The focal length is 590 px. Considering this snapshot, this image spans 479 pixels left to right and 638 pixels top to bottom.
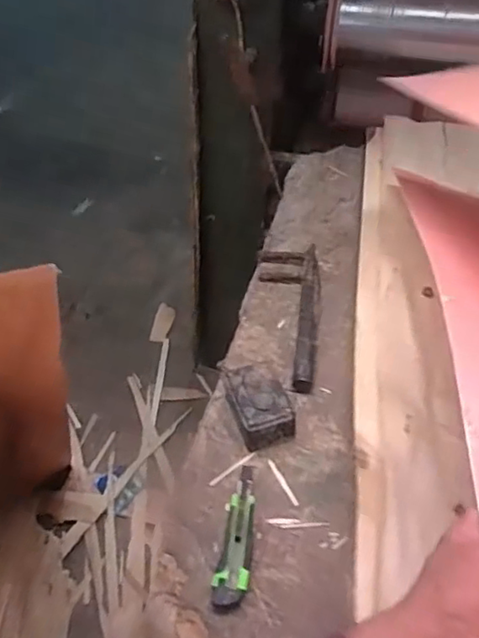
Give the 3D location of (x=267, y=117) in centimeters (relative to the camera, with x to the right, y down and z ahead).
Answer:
(6.3, -45.5, 133.0)

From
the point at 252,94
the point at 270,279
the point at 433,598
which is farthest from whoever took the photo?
the point at 252,94

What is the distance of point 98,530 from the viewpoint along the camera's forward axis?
62.98 inches

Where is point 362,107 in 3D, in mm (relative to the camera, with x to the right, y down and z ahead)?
(342, -588, 1651)

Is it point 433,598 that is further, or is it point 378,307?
point 378,307

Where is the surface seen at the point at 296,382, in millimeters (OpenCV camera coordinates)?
(87, 97, 927)

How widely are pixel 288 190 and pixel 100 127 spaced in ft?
5.646

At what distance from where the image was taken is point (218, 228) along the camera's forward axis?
1486 millimetres

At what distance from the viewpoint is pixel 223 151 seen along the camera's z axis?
4.435 feet

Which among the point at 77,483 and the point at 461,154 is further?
the point at 77,483

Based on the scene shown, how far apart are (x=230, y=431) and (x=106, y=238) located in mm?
1486

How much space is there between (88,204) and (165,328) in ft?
3.200

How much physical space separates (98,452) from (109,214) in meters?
1.440

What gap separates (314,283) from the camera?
1.055 metres

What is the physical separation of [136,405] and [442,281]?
136.9 cm

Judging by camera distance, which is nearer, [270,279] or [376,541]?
[376,541]

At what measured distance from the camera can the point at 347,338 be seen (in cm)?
98.5

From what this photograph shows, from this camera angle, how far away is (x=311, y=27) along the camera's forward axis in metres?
1.627

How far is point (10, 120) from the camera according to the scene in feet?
7.718

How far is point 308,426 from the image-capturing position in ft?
2.891

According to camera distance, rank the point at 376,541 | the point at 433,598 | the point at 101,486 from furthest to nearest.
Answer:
1. the point at 101,486
2. the point at 376,541
3. the point at 433,598

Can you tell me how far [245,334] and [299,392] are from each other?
0.491 ft

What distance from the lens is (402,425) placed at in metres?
0.787
